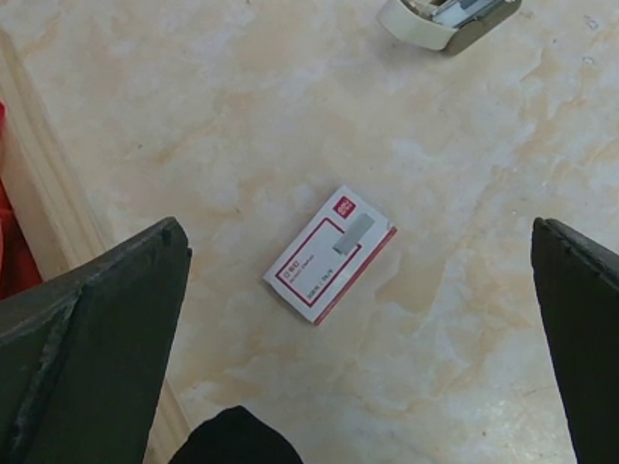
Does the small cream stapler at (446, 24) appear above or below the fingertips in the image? above
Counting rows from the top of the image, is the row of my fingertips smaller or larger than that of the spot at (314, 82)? larger
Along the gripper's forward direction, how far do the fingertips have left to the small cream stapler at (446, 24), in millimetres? approx. 196 millimetres
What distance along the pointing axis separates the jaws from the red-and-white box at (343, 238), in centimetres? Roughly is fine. approx. 9 centimetres
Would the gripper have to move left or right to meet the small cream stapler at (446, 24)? right
